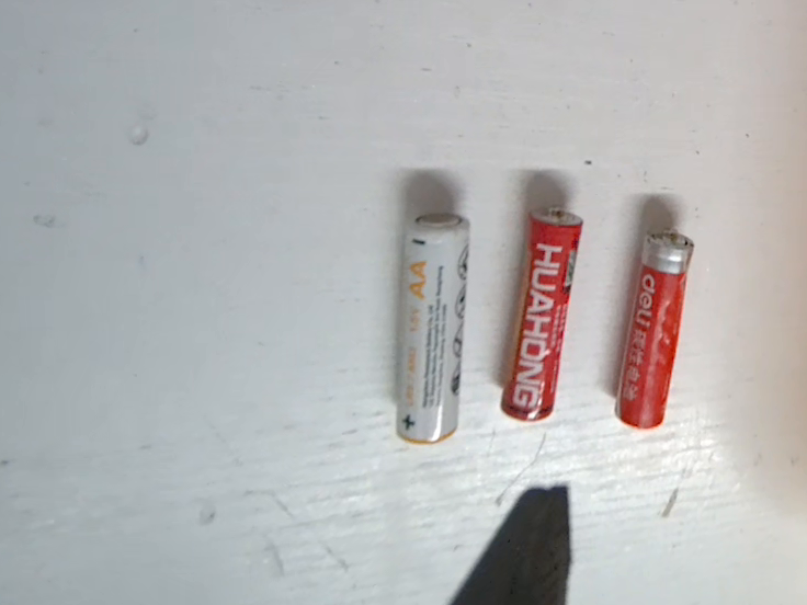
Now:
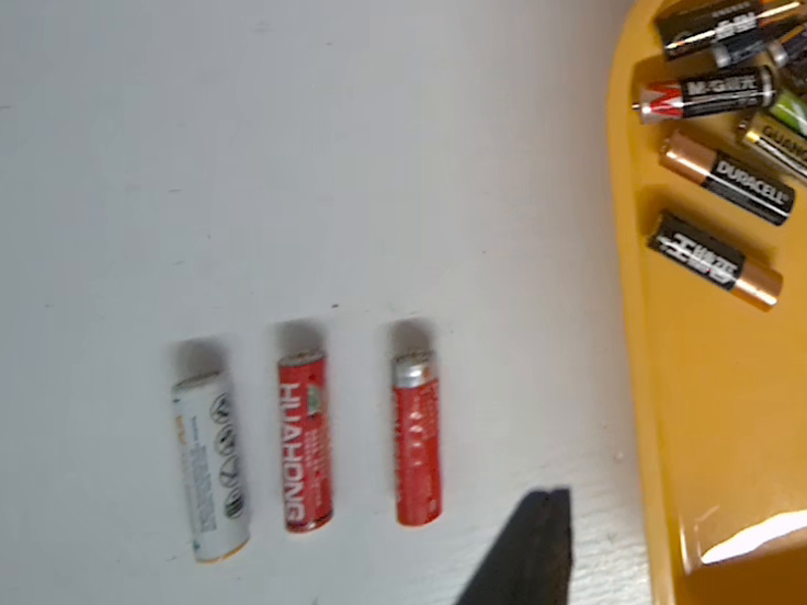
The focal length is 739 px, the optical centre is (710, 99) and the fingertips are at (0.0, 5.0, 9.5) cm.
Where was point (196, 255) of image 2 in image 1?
[448, 72]
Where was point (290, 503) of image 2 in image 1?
[521, 385]
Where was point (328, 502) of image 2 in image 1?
[554, 390]
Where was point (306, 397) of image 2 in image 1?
[565, 264]
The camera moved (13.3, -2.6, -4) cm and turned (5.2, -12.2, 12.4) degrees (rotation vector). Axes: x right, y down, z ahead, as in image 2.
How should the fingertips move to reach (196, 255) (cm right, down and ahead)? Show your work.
In image 1: (448, 72)
Lens distortion: small
Without the rotation = (448, 72) rotated by (-5.2, 12.2, -12.4) degrees = (621, 176)
Parallax in x = 621 - 196 = 425 px
Pixels from centre = 621 - 710 = -89 px
Depth = (focal length × move right - pixels from centre × move ahead) / parallax = (739 × 13.3 - (-89) × (-4)) / 425 = (9828.7 - 356) / 425 = 9472.7 / 425 = 22.3 cm
Right of the camera ≈ -15.5 cm
Down from the camera ≈ 4.4 cm
Offset = (right, down, depth) - fingertips = (-15.5, 4.4, 22.3) - (0.0, 5.0, 9.5) = (-15.5, -0.6, 12.8) cm
Between the fingers? no
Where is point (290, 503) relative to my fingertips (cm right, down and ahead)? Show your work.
In image 1: (521, 385)
Lens distortion: small
Without the rotation = (521, 385) rotated by (-5.2, 12.2, -12.4) degrees = (750, 475)
Parallax in x = 750 - 290 = 460 px
Pixels from centre = 750 - 710 = 40 px
Depth = (focal length × move right - pixels from centre × move ahead) / parallax = (739 × 13.3 - 40 × (-4)) / 460 = (9828.7 - (-160)) / 460 = 9988.7 / 460 = 21.7 cm
Right of the camera ≈ -12.4 cm
Down from the camera ≈ 11.2 cm
Offset = (right, down, depth) - fingertips = (-12.4, 11.2, 21.7) - (0.0, 5.0, 9.5) = (-12.4, 6.2, 12.2) cm
Between the fingers? no
